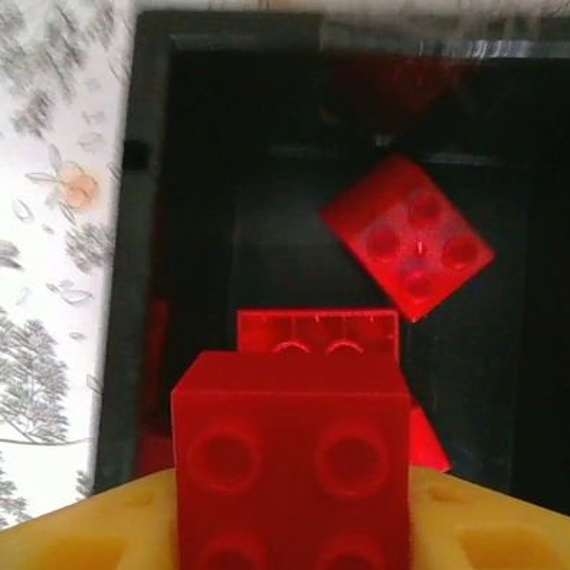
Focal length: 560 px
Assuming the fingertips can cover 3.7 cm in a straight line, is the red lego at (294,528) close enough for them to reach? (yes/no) yes
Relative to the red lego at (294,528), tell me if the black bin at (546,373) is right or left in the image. right
